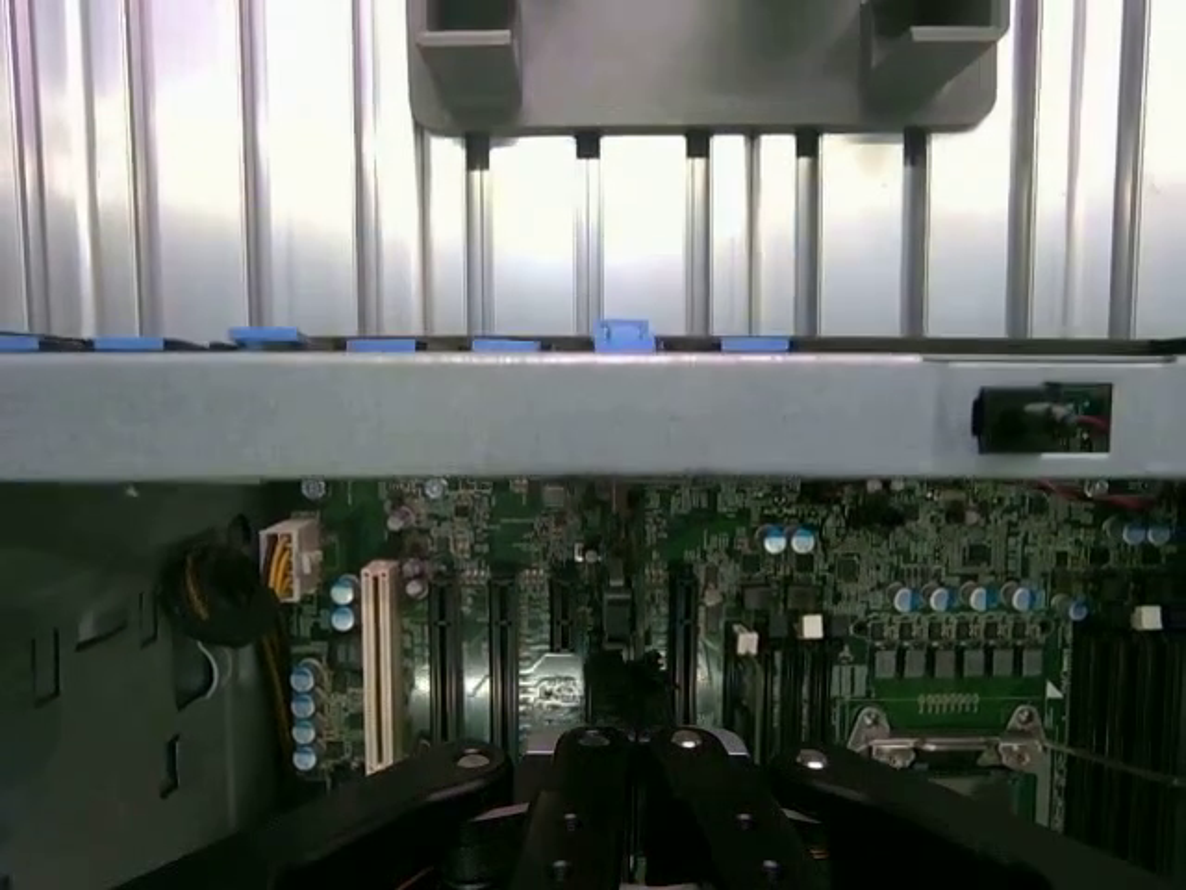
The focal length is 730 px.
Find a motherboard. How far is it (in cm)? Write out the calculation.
Position in the image: (892, 620)
Edge pixels: (291, 649), (1071, 653)
Apparent size = √((1071 - 291)² + (653 - 649)²) = 780 px
Actual size ≈ 27.3 cm
Distance from the camera = focal length · actual size / apparent size = 730 · 27.3 / 780 = 25.6 cm
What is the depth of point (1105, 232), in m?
0.267
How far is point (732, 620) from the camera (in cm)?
25.2
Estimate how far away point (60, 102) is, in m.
0.260
